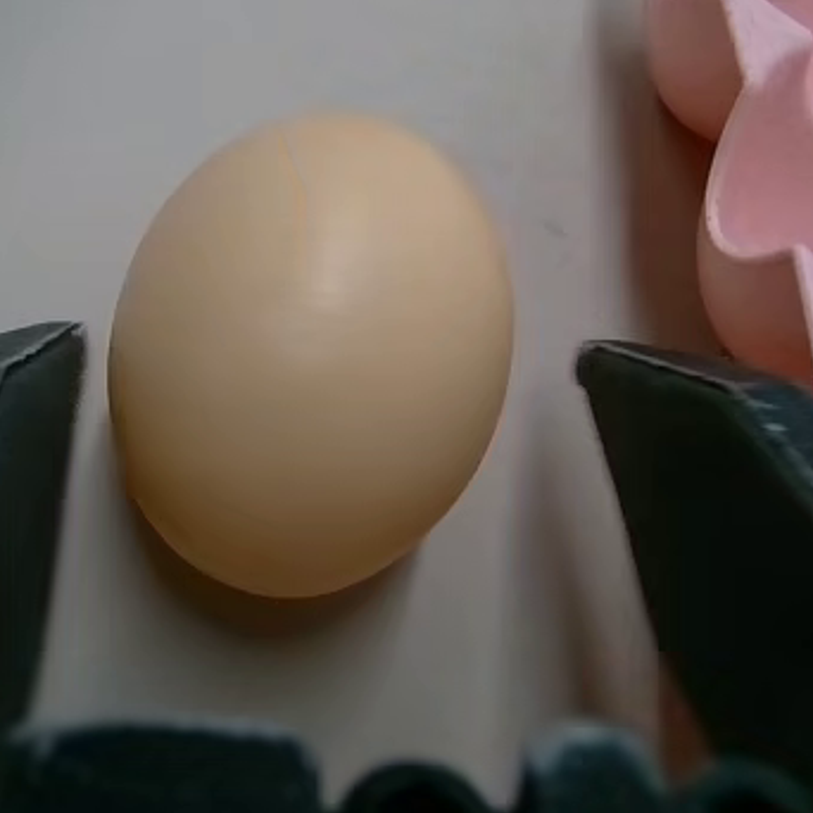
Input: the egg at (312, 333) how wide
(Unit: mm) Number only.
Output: 38
